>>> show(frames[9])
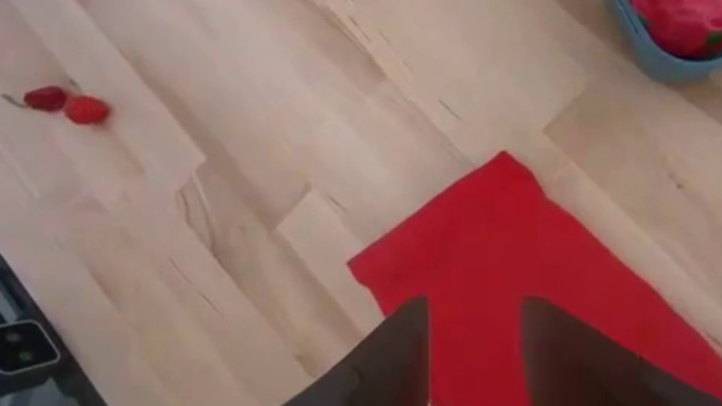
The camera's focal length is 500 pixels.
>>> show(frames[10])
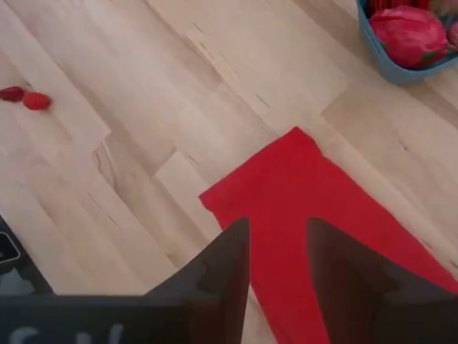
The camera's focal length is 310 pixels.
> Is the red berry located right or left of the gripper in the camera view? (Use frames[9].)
Left.
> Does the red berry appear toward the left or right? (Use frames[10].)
Left.
